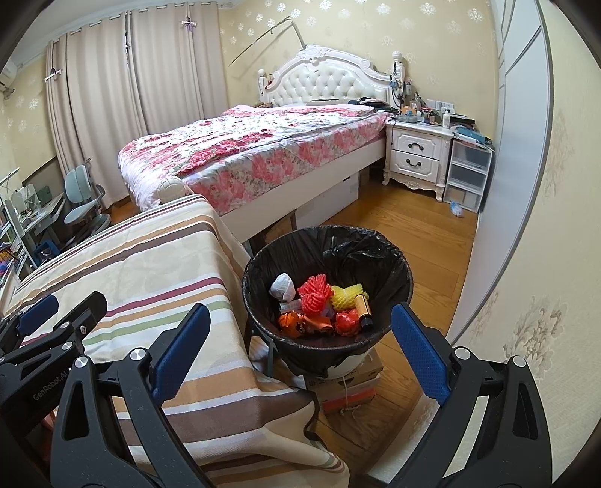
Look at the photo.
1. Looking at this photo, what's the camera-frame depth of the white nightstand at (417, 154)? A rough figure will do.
It's about 150 cm away.
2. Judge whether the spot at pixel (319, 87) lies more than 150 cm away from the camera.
Yes
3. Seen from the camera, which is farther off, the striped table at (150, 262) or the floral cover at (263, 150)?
The floral cover sits farther back.
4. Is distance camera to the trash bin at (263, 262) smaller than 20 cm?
No
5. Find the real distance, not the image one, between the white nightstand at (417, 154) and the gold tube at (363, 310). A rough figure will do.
~157 cm
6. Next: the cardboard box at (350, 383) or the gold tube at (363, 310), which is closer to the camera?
Closer: the gold tube
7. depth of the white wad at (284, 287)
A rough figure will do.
Around 41 cm.
